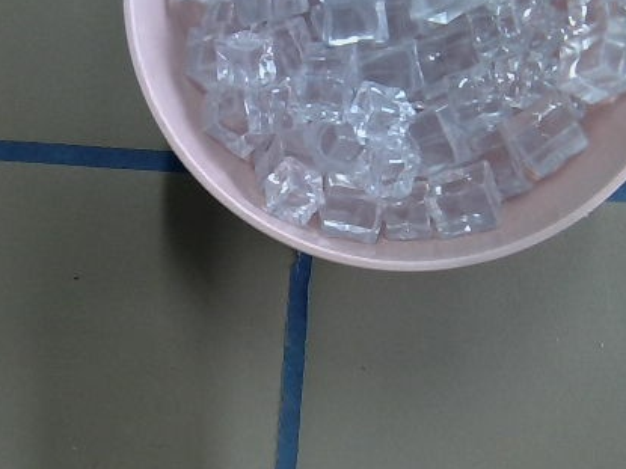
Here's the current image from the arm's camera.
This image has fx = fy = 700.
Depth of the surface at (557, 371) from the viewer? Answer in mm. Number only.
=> 344
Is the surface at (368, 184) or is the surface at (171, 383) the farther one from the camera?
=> surface at (171, 383)
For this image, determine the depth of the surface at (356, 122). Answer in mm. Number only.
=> 285
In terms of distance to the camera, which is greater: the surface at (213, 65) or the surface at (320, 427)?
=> surface at (320, 427)
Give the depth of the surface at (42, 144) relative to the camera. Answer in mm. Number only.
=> 344
